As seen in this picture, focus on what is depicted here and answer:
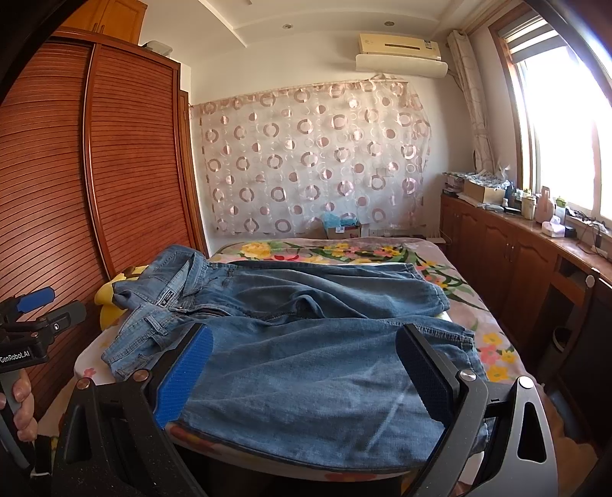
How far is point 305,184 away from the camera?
81.77 inches

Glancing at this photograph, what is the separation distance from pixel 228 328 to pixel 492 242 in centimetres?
155.4

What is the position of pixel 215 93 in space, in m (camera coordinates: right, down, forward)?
(-0.899, -1.704, 1.837)

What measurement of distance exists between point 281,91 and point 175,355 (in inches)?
91.82

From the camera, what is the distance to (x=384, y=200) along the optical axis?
2.00 meters

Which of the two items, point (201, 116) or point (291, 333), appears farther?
point (201, 116)

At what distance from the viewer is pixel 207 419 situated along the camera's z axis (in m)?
0.20

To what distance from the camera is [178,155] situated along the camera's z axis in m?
1.23

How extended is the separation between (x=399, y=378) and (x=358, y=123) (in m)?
2.09

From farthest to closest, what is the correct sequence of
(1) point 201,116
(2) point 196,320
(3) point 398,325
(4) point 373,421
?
(1) point 201,116 > (2) point 196,320 > (3) point 398,325 > (4) point 373,421

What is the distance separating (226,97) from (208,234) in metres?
1.48

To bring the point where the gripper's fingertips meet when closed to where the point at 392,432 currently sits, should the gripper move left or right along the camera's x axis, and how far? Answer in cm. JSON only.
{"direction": "right", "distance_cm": 8.6}

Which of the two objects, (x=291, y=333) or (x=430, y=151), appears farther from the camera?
(x=430, y=151)

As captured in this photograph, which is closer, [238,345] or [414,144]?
[238,345]

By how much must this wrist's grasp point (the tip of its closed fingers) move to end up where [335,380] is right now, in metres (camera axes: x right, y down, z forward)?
(0.035, 0.102, 0.120)

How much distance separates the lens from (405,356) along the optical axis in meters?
0.10

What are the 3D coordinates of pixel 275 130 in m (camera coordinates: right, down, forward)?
(-0.266, -1.200, 1.920)

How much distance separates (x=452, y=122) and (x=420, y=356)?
243.9cm

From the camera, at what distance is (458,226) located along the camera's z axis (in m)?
1.64

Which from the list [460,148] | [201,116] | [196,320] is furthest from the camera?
[201,116]

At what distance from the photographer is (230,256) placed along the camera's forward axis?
139.7 cm

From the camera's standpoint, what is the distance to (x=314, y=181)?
205.9 cm

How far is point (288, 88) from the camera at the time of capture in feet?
5.74

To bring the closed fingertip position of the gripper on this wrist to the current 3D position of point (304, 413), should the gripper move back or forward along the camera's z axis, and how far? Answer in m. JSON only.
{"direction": "forward", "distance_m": 0.081}

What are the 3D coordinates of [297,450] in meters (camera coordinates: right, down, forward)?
(-0.007, 0.180, 0.171)

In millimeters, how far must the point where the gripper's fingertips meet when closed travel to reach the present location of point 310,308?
252

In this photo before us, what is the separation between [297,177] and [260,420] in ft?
6.82
